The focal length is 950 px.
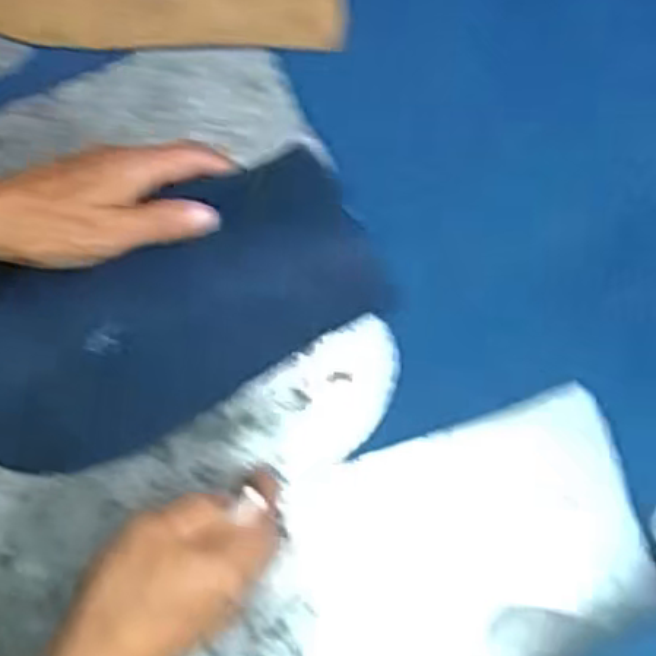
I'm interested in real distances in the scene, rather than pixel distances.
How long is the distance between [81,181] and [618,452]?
364 millimetres

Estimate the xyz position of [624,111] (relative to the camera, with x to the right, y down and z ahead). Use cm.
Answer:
(20.0, -15.1, 69.0)

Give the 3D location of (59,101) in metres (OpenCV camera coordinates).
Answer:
(-0.168, -0.142, 0.569)

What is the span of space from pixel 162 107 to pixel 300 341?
0.559 ft

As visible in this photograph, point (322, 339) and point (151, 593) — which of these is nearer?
point (151, 593)

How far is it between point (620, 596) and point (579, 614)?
0.086ft

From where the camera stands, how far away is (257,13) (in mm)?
597

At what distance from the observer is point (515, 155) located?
68.1cm

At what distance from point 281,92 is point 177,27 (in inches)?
3.09

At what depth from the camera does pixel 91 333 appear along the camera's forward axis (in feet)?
1.793

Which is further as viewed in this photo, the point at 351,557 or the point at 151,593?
the point at 351,557

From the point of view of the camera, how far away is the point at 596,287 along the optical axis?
2.193ft

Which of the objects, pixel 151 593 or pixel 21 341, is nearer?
pixel 151 593

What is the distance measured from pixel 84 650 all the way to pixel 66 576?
0.386ft

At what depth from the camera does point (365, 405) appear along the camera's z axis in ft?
1.905

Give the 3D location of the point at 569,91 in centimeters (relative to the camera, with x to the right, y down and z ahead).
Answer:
(16.4, -16.6, 68.8)

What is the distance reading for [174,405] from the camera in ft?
1.838

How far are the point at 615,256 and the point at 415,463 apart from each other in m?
0.211

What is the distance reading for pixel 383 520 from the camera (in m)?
0.579

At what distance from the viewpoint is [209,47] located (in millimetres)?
591

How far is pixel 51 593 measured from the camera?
52.4cm
